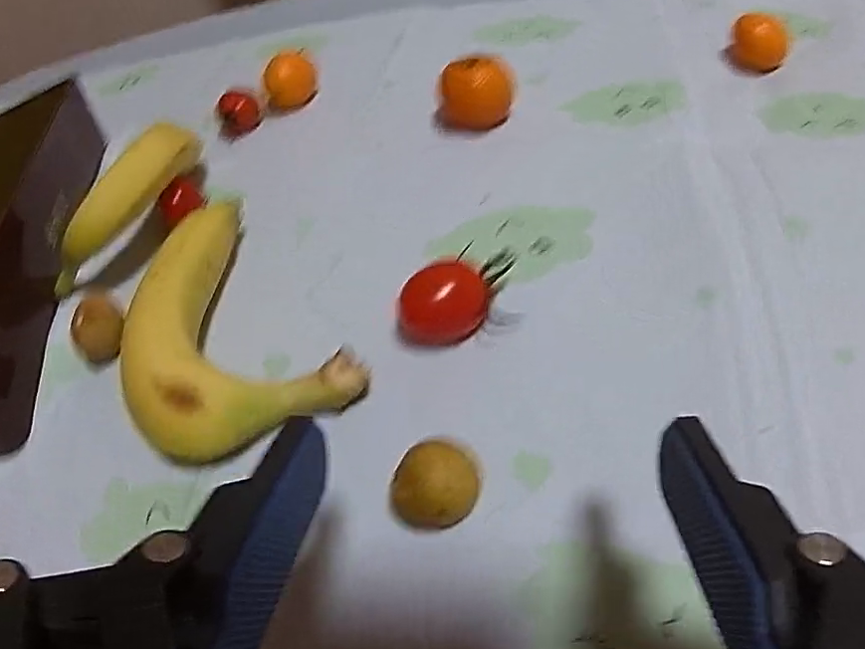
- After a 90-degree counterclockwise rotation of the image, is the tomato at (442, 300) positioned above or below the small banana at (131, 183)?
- above
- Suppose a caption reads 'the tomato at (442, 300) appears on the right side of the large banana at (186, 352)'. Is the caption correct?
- yes
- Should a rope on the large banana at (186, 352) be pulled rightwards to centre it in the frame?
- yes
